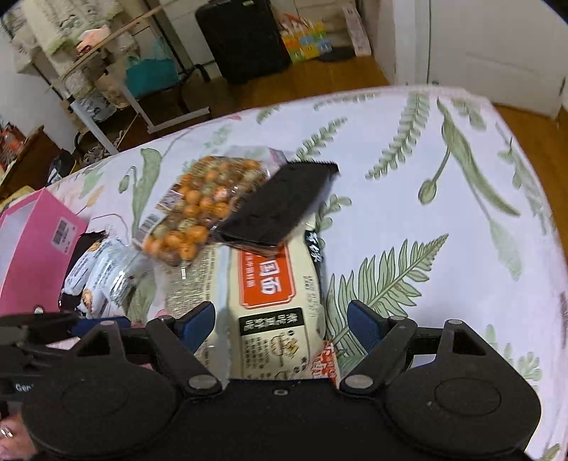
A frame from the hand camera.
Prompt: What's the depth to the spot at pixel (161, 332)?
Response: About 0.080 m.

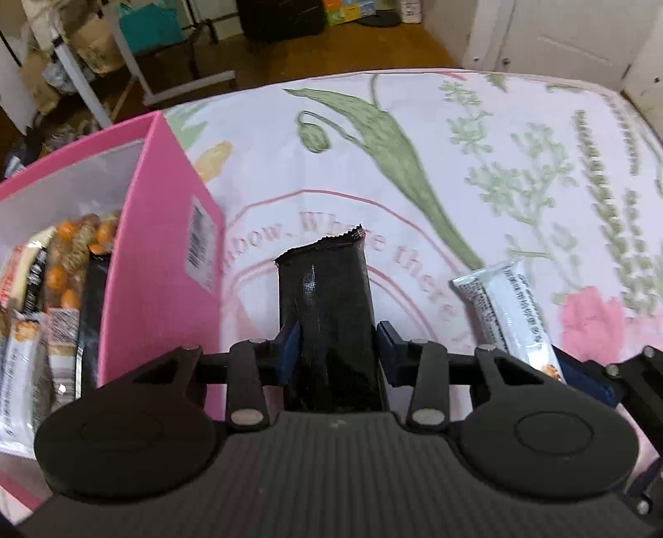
Prompt: What's the depth to the spot at pixel (90, 121)?
Response: About 0.903 m.

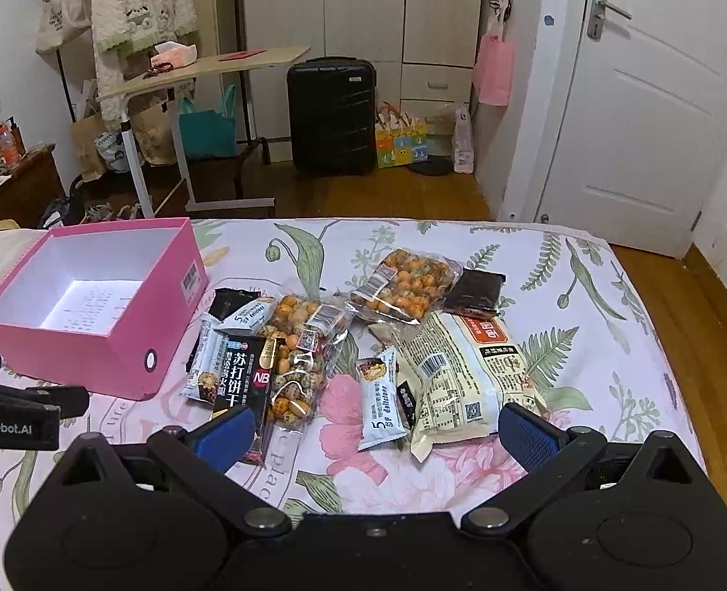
Prompt: What's the depth to the spot at pixel (149, 403)?
Response: About 0.358 m.

